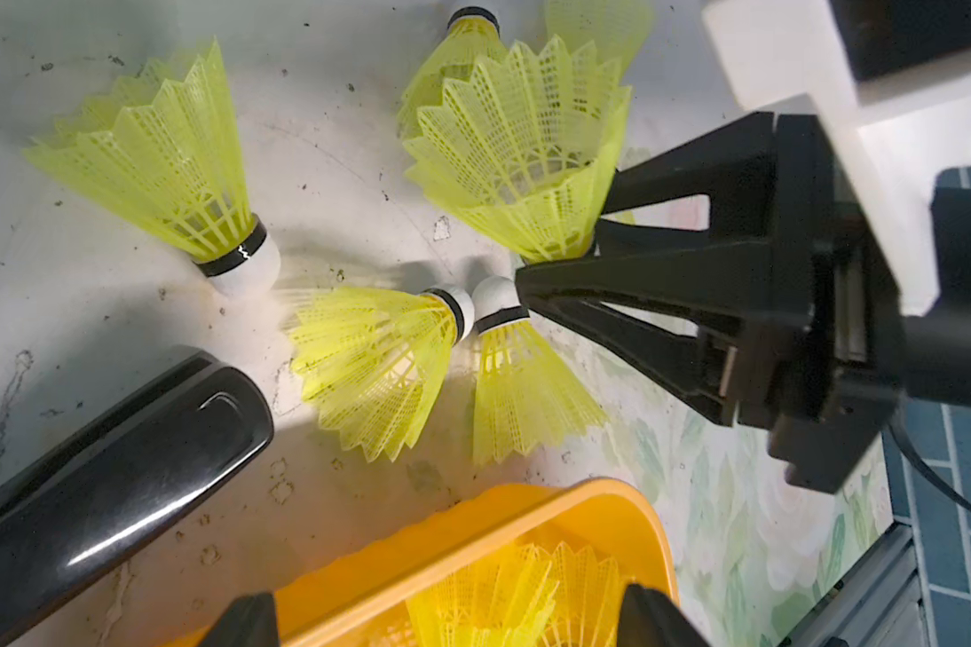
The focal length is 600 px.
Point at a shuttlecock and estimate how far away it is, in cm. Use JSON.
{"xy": [374, 338], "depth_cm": 22.5}
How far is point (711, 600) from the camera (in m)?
0.398
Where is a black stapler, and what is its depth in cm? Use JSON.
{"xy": [125, 478], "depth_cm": 16.3}
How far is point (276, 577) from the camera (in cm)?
22.5
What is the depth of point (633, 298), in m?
0.170
